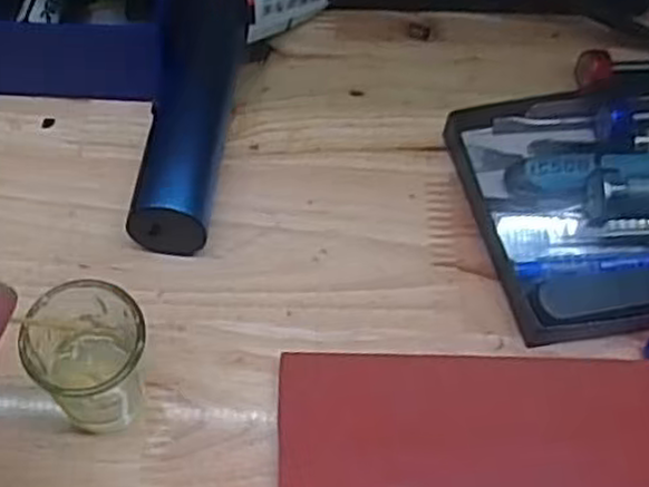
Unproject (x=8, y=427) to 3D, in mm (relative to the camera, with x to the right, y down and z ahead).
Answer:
(-106, 62, 260)

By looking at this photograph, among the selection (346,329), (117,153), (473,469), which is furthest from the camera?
(117,153)

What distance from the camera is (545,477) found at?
0.871 feet

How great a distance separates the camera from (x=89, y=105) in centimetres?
33.1

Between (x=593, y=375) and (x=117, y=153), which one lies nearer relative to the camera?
(x=593, y=375)

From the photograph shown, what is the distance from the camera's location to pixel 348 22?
366 mm

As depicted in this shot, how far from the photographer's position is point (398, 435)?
265 millimetres

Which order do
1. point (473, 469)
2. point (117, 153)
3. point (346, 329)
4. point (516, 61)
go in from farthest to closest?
point (516, 61)
point (117, 153)
point (346, 329)
point (473, 469)

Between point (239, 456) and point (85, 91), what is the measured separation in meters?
0.17

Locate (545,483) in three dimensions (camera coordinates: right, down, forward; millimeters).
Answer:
(68, 75, 265)

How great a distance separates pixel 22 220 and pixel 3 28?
0.08 m

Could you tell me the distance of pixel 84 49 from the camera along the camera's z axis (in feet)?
1.10

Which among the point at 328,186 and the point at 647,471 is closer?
the point at 647,471

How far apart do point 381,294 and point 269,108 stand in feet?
0.31

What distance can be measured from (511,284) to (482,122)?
74 millimetres

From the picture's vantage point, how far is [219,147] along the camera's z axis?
0.31 meters

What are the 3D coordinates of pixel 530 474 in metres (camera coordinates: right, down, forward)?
(0.064, 0.073, 0.265)

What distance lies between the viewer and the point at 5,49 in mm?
321

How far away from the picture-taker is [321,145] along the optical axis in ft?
1.09

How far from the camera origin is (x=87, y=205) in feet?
1.01

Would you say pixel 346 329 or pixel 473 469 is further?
pixel 346 329

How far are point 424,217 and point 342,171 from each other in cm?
3.7
